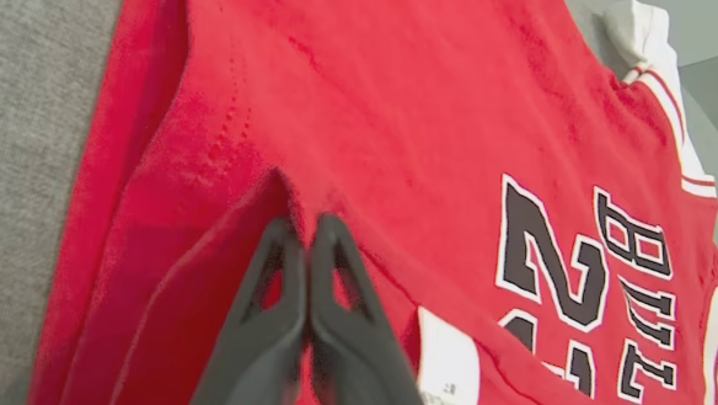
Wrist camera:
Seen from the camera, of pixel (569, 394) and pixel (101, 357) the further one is pixel (569, 394).
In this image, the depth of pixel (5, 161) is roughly 105 mm.
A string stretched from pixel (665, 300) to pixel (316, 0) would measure 241 mm.
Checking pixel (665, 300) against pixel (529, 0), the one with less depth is pixel (529, 0).
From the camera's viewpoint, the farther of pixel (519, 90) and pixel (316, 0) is pixel (519, 90).
